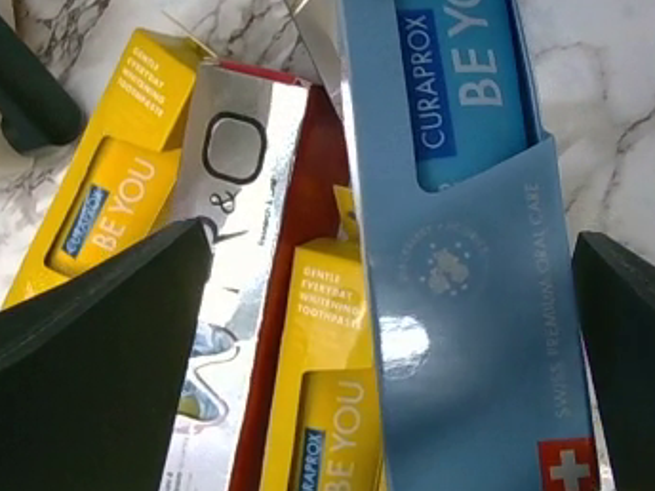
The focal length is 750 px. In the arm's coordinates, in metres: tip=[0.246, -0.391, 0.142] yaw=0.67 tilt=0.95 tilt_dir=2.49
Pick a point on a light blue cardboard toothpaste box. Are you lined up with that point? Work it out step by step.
Light blue cardboard toothpaste box: pixel (454, 157)
Where the gripper would land if lowered vertically: (382, 251)
Gap right in the picture: about 0.015 m
Gap up in the picture: about 0.019 m
Picture right, in the arm's axes = (cos(yaw), sin(yaw)) = (cos(0.67), sin(0.67)) = (0.784, 0.621)
Picture up, in the arm's axes = (-sin(yaw), cos(yaw)) = (-0.621, 0.784)
Move = gap right * picture right + gap up * picture up = 0.015 * (0.784, 0.621) + 0.019 * (-0.621, 0.784) = (0.000, 0.024) m
Target = tip + move = (0.246, -0.391) + (0.000, 0.024) = (0.246, -0.367) m
Length of the move = sqrt(0.000^2 + 0.024^2) = 0.024 m
Lined up (within 0.02 m)? 0.024 >= 0.02, so no
